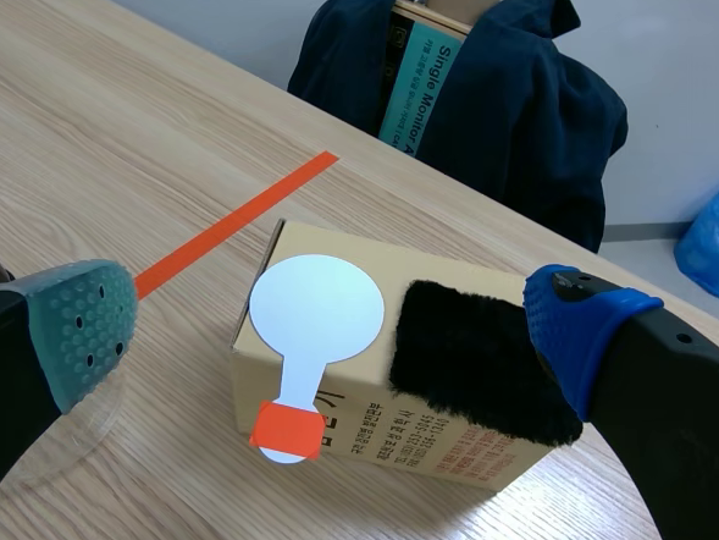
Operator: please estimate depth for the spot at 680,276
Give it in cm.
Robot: 162.8
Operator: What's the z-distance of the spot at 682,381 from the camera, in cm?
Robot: 6.8
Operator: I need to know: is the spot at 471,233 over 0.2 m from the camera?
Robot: yes
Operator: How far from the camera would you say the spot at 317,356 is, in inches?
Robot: 9.3
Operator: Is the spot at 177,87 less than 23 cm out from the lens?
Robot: no
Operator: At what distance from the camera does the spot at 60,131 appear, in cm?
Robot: 48.6
